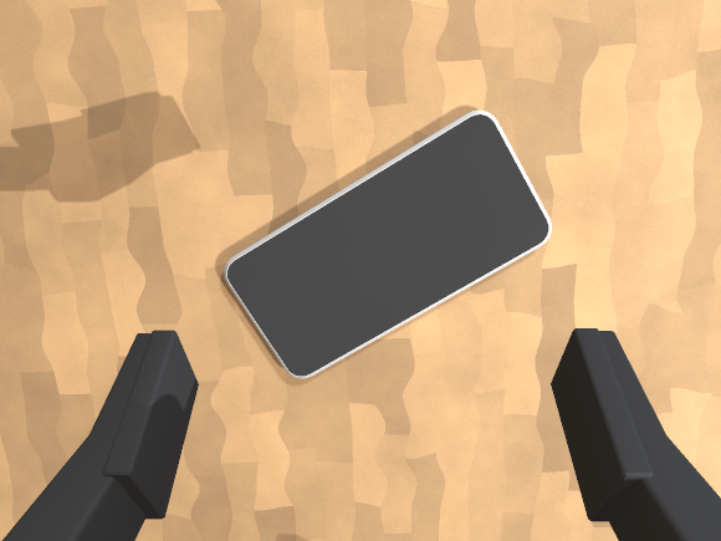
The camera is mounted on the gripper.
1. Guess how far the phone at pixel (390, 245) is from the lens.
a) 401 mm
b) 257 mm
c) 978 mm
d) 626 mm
b) 257 mm
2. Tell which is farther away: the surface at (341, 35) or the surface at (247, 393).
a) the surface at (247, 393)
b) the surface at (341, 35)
a) the surface at (247, 393)
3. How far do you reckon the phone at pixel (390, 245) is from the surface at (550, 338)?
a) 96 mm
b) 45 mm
a) 96 mm
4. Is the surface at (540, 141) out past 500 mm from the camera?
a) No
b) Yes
a) No
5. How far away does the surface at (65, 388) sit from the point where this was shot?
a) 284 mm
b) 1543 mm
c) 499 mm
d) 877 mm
a) 284 mm
